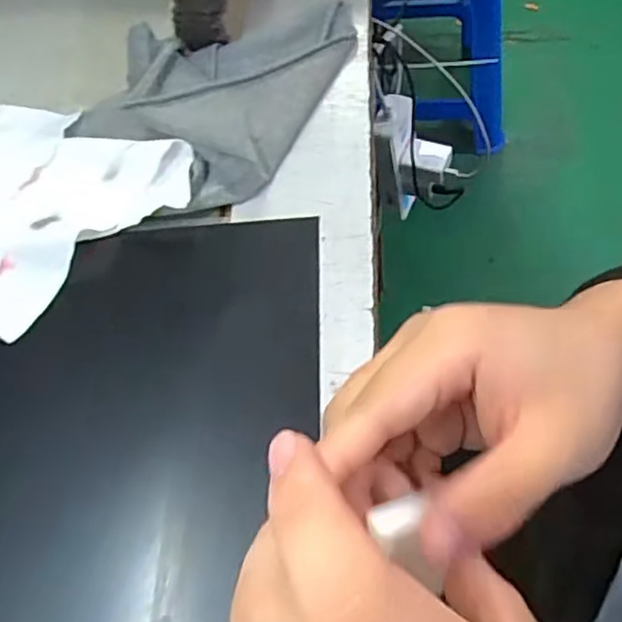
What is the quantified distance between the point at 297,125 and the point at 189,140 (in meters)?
0.067

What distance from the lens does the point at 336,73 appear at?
40.6 centimetres

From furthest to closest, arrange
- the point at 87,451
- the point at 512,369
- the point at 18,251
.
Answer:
the point at 18,251
the point at 87,451
the point at 512,369

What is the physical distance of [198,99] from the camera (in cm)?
38.8

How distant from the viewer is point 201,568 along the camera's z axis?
0.937 feet

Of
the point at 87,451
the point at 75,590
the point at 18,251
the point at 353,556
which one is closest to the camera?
the point at 353,556

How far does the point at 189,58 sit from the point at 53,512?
275 millimetres

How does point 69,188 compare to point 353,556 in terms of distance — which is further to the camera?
point 69,188

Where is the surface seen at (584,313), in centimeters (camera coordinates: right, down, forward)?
(11.1, 0.0, 25.8)

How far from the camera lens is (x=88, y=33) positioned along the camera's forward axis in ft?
1.543

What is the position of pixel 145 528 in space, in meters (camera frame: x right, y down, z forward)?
(-0.070, 0.090, 0.303)

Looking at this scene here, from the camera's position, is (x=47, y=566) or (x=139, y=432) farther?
(x=139, y=432)

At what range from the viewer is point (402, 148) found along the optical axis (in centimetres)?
83.0

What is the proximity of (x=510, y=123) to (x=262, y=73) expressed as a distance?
1.285 meters

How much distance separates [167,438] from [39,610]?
0.259 feet

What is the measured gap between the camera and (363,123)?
0.390 metres

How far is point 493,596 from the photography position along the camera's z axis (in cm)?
20.6

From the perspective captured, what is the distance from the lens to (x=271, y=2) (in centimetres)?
44.5

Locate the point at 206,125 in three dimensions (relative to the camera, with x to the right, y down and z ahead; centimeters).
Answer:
(-6.2, -11.1, 37.2)

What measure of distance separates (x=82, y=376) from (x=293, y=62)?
9.00 inches

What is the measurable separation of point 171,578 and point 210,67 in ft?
0.959

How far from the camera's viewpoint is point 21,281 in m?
0.355

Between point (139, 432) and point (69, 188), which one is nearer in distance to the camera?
point (139, 432)
